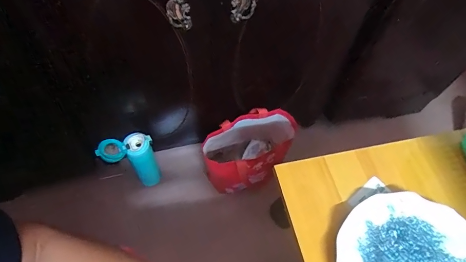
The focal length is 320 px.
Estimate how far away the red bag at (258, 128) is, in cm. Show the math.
Edge pixels: (204, 163), (297, 125)
Real span ≈ 27.5 cm
Span in the image = √((297 − 204)² + (163 − 125)²) = 100 px
Distance from the camera = focal length × real span / span in the image = 320 × 27.5 / 100 = 88.0 cm
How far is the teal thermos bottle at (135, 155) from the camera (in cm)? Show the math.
Edge pixels: (99, 143), (160, 180)
Real span ≈ 18.7 cm
Span in the image = √((160 − 99)² + (180 − 143)²) = 71 px
Distance from the camera = focal length × real span / span in the image = 320 × 18.7 / 71 = 84.3 cm
